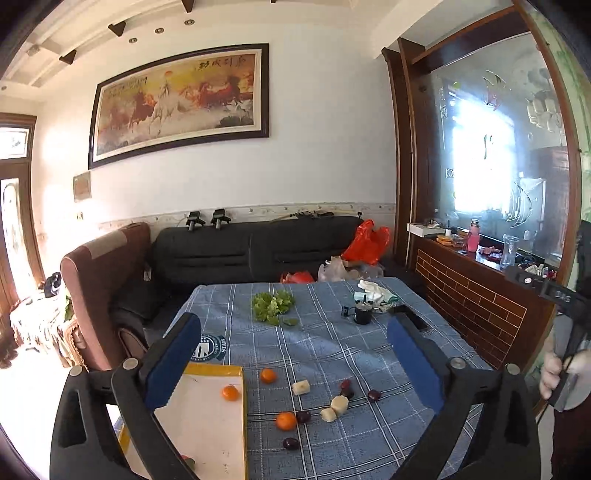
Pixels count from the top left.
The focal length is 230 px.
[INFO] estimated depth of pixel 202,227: 1.73 metres
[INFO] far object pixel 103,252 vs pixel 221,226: Pixel 221,226
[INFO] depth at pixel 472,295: 0.91 metres
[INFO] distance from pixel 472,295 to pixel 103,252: 2.18 metres
